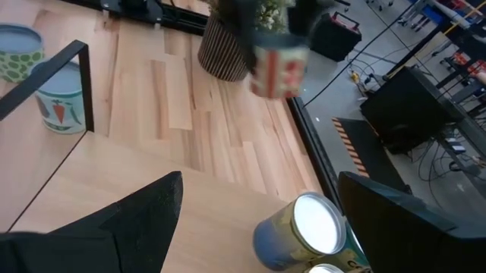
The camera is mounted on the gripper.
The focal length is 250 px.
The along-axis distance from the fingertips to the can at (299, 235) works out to 103 millimeters.
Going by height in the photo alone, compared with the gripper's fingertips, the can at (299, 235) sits lower.
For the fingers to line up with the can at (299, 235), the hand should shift 48 millimeters right.
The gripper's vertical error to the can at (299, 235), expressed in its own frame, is 124 millimeters down.
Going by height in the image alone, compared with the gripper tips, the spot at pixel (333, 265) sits lower.
